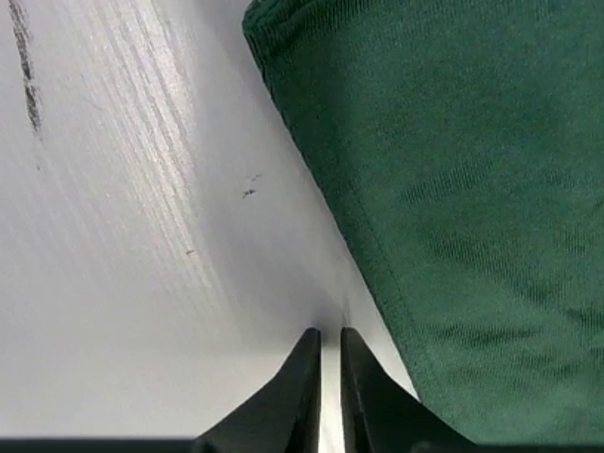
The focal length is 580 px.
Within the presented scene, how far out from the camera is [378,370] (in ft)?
0.364

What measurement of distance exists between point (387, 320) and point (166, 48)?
0.081 metres

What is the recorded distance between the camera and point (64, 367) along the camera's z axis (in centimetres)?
15.2

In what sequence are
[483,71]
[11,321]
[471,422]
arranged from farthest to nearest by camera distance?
[471,422] > [11,321] > [483,71]

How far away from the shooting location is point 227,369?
0.155 metres

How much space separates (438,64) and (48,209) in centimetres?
8.6

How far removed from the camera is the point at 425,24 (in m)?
0.110

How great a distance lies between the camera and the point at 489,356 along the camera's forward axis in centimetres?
15.5

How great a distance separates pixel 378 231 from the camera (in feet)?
0.434

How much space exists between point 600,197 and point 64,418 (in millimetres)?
151

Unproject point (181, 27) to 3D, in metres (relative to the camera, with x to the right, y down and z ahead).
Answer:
(-0.021, -0.035, 0.108)

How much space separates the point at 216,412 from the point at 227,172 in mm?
76

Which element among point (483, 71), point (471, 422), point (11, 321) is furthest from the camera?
point (471, 422)

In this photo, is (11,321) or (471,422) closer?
(11,321)

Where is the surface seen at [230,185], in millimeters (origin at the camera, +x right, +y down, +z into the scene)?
(-15, -8, 125)

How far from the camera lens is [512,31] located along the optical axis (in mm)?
110

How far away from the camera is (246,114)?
4.61 inches

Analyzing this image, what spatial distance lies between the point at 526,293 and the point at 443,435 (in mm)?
75

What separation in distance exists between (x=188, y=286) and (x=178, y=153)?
34mm

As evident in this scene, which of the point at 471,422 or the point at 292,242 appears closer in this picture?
the point at 292,242

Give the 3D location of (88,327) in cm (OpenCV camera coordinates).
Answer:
(-5.3, 2.5, 14.5)

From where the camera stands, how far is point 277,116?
11.7 cm

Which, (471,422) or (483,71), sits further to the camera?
(471,422)
